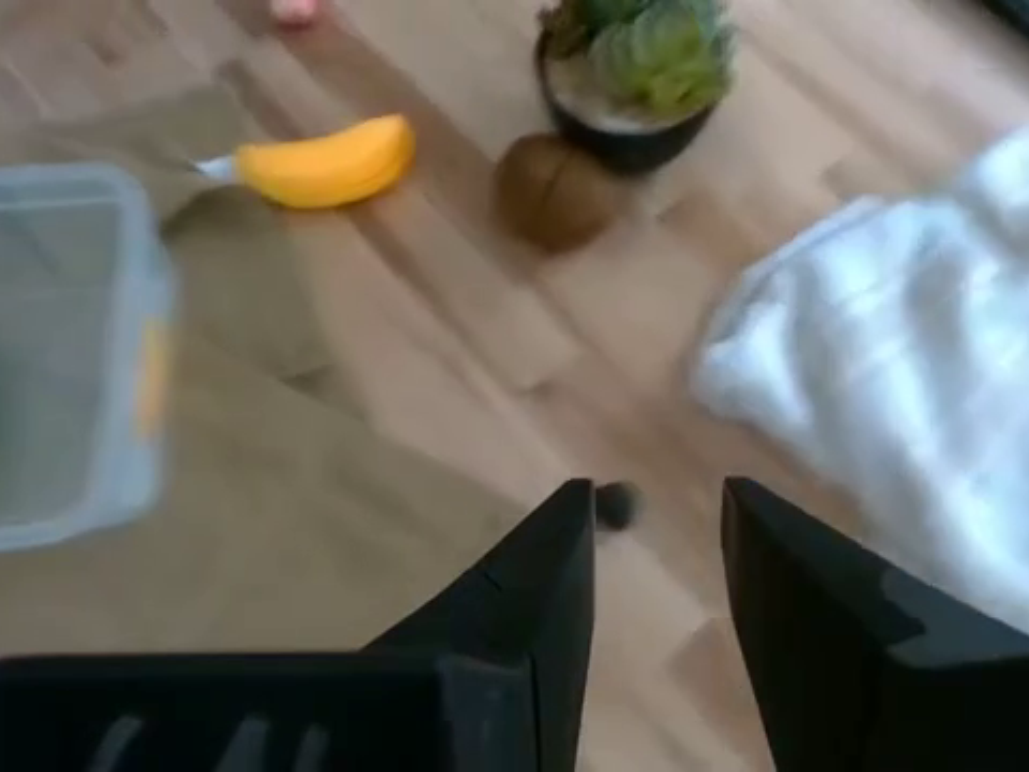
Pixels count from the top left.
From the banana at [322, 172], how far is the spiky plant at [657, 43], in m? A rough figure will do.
Going straight from the banana at [322, 172] to the spiky plant at [657, 43] covers 0.18m.
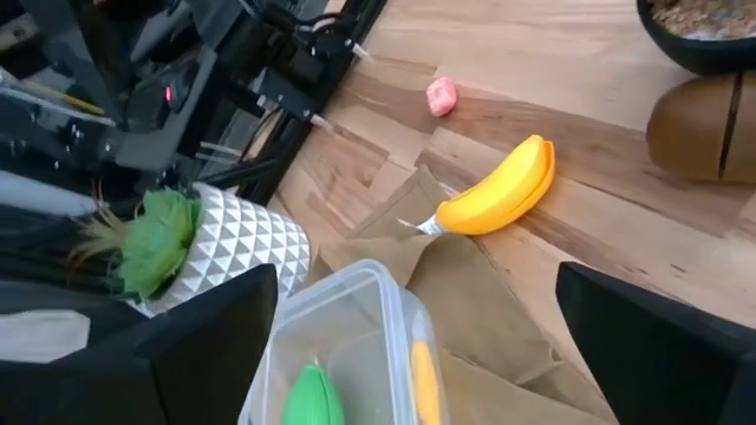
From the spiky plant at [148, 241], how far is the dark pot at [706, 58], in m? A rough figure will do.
Going straight from the spiky plant at [148, 241] to the dark pot at [706, 58] covers 0.41m.
